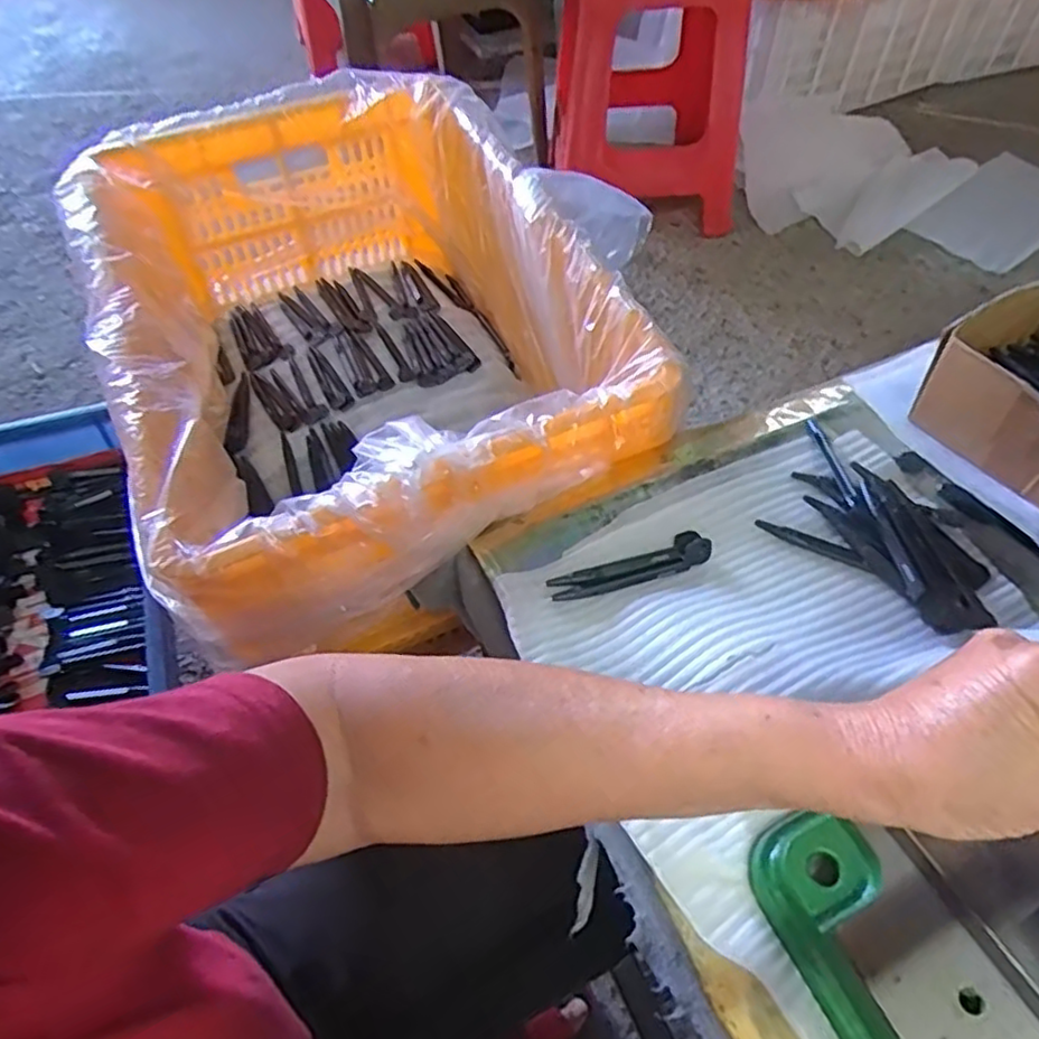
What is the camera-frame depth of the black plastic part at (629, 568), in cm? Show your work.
Edge pixels: (551, 599), (712, 541)
Physical size across the line of sight ≈ 10.0 cm
Apparent size = √((712 − 551)² + (599 − 541)²) = 171 px
Focal length ≈ 730 px
Distance from the camera = focal length × physical size ÷ apparent size = 730 × 10.0 ÷ 171 = 42.7 cm
